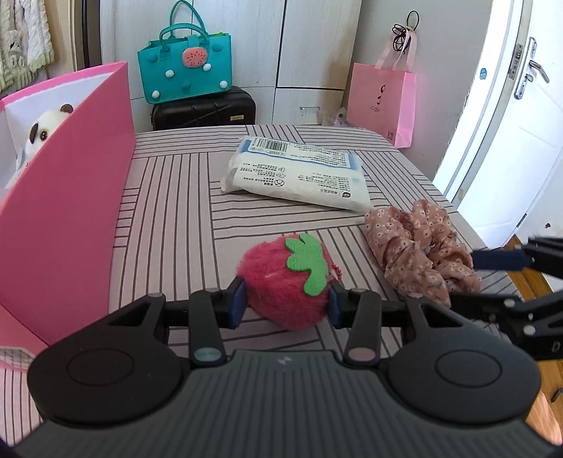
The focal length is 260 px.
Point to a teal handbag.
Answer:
[184,67]

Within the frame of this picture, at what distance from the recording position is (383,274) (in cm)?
18.6

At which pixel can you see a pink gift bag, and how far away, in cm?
[381, 100], 76.9 cm

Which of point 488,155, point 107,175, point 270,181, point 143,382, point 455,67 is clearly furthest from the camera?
point 488,155

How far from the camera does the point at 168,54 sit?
59.9 centimetres

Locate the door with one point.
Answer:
[510,123]

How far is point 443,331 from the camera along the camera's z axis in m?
0.06

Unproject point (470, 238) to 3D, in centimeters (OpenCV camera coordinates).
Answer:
(20.4, 2.1, 23.3)

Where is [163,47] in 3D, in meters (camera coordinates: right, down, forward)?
(-0.340, -0.484, 0.568)

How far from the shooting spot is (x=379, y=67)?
76.0 cm

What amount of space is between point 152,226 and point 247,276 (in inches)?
4.39

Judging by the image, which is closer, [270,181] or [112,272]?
[112,272]

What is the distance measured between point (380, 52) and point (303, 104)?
1.349 ft

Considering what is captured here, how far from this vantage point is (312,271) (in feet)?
0.39

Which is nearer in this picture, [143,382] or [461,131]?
[143,382]

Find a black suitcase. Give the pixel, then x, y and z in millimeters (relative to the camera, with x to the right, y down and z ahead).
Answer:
(204, 111), at (-244, -331, 737)

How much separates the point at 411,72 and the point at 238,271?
0.87 metres

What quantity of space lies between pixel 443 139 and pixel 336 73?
605 millimetres

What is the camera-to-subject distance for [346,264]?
0.19 m

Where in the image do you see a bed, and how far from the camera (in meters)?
(169, 197), 0.219 meters

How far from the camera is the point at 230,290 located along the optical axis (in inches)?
4.44

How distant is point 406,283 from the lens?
0.15 metres
